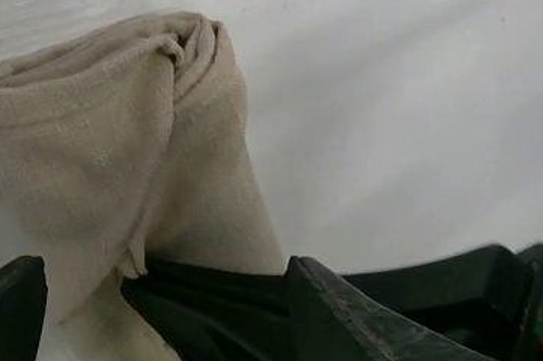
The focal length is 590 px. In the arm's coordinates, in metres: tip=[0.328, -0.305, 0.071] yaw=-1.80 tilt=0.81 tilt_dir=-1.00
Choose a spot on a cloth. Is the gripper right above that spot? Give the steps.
Cloth: pixel (110, 133)
Where the gripper would land: (82, 213)
Offset right in the picture ≈ 0.010 m
Offset up in the picture ≈ 0.025 m
Picture right, in the arm's axes = (cos(yaw), sin(yaw)) = (cos(-1.80), sin(-1.80)) = (-0.227, -0.974)
Picture up, in the arm's axes = (-sin(yaw), cos(yaw)) = (0.974, -0.227)
Move = offset right × picture right + offset up × picture up = 0.010 × (-0.227, -0.974) + 0.025 × (0.974, -0.227) = (0.022, -0.015) m
New position = tip + move = (0.328, -0.305) + (0.022, -0.015) = (0.350, -0.320) m
Distance to move = √(0.022² + (-0.015)²) = 0.027 m
Lined up (within 0.02 m)? 0.027 ≥ 0.02, so no
